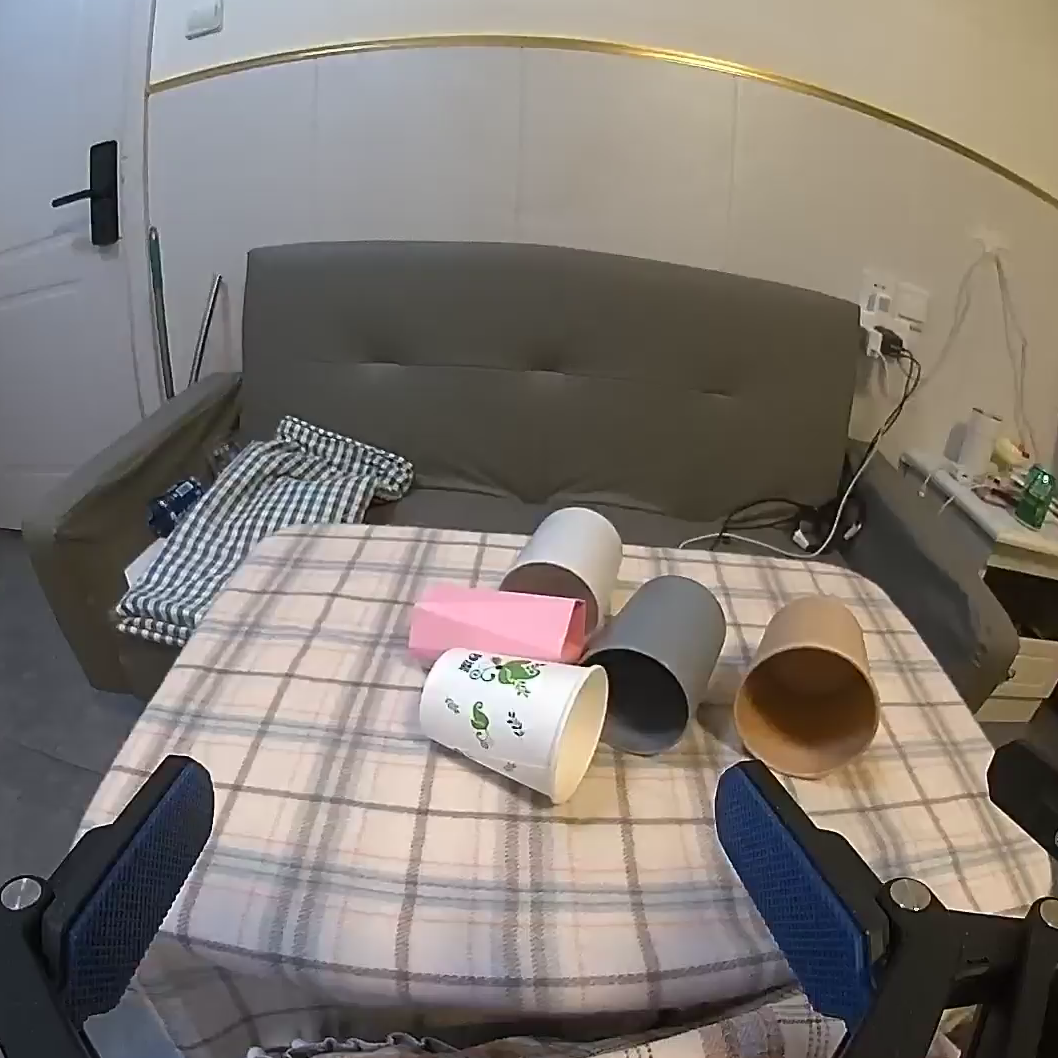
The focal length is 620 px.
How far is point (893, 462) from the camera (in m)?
1.11
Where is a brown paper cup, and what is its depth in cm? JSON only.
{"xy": [809, 690], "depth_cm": 36.5}
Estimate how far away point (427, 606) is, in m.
0.37
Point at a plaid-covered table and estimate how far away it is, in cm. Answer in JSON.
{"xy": [384, 864], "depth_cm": 27.1}
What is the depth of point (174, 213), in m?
1.05
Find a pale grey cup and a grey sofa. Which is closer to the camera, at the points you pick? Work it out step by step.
Pale grey cup: at (566, 555), depth ~ 39.2 cm
Grey sofa: at (544, 373), depth ~ 102.5 cm
Depths: 39.2 < 102.5
Closer: pale grey cup
